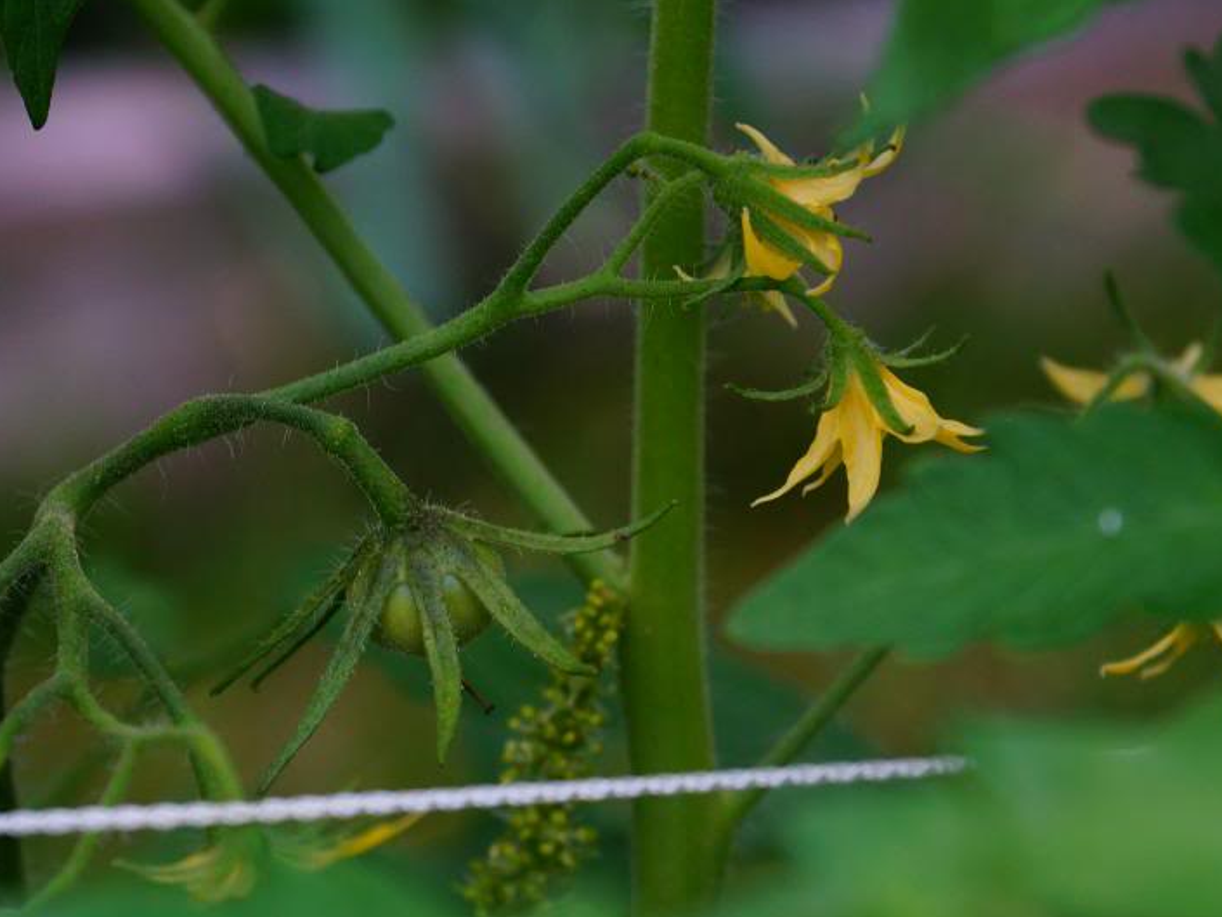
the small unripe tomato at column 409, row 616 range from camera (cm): 20
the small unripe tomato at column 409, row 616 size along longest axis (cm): 1
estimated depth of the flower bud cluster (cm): 23
